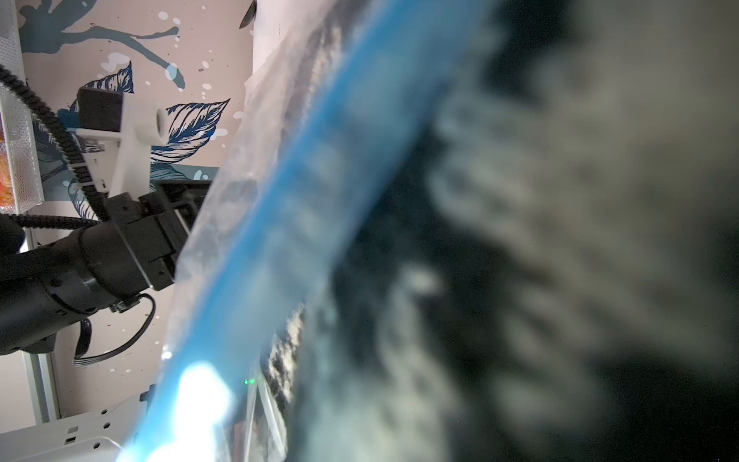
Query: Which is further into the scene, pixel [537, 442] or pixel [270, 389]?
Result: Pixel [270, 389] is further.
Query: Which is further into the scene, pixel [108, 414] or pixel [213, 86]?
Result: Pixel [213, 86] is further.
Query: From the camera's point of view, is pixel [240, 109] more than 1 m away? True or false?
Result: false
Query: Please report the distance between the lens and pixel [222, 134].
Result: It's about 0.564 m away.
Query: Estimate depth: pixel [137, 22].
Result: It's 0.457 m away.
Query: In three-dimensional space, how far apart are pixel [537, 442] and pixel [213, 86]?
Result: Approximately 0.676 m.
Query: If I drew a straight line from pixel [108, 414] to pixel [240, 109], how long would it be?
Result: That's roughly 0.523 m.
